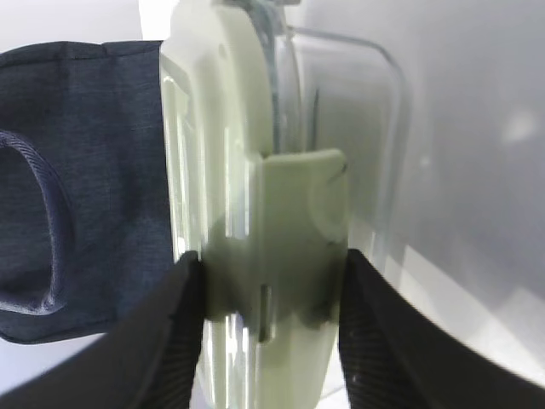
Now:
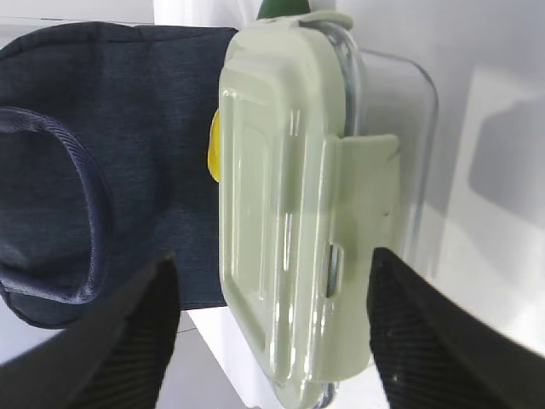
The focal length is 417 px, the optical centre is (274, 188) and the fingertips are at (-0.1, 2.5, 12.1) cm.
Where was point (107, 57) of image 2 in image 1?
[73, 74]
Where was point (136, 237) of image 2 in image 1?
[107, 247]
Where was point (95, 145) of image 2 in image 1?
[63, 158]
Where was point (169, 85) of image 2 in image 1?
[134, 97]
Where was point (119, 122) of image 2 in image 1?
[86, 135]
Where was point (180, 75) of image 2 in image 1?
[145, 87]
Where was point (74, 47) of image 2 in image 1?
[40, 65]
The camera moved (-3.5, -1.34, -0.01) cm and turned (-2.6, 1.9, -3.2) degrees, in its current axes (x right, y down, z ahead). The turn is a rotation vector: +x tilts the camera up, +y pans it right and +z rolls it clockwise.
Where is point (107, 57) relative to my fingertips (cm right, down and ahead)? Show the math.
Same point in image 1: (73, 74)
Lens distortion: small
With the camera's turn undone = (73, 74) rotated by (2.6, -1.9, 3.2) degrees = (60, 39)
Shift in x = 60 − 107 = -47 px
Pixels from centre = 60 − 274 = -214 px
Depth = (focal length × move right − pixels from centre × move ahead) ÷ shift = (417 × (-3.5) − (-214) × (-0.01)) ÷ (-47) = (-1459.5 − 2.14) ÷ (-47) = -1461.64 ÷ (-47) = 31.1 cm
Right of the camera ≈ -12.3 cm
Down from the camera ≈ -9.7 cm
Offset = (right, down, depth) − fingertips = (-12.3, -9.7, 31.1) − (-0.1, 2.5, 12.1) = (-12.2, -12.2, 19.0) cm
Would the fingertips close on that exact spot? no
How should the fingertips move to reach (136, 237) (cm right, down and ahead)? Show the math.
Same point in image 1: (107, 247)
Lens distortion: small
With the camera's turn undone = (107, 247) rotated by (2.6, -1.9, 3.2) degrees = (89, 219)
Shift in x = 89 − 136 = -47 px
Pixels from centre = 89 − 274 = -185 px
Depth = (focal length × move right − pixels from centre × move ahead) ÷ shift = (417 × (-3.5) − (-185) × (-0.01)) ÷ (-47) = (-1459.5 − 1.85) ÷ (-47) = -1461.35 ÷ (-47) = 31.1 cm
Right of the camera = (x − centre x) × depth ÷ focal length = (136 − 274) × 31.1 ÷ 417 = -10.3 cm
Down from the camera = (y − centre y) × depth ÷ focal length = (237 − 188) × 31.1 ÷ 417 = 3.7 cm
Offset = (right, down, depth) − fingertips = (-10.3, 3.7, 31.1) − (-0.1, 2.5, 12.1) = (-10.2, 1.2, 19.0) cm
Would the fingertips close on that exact spot? no
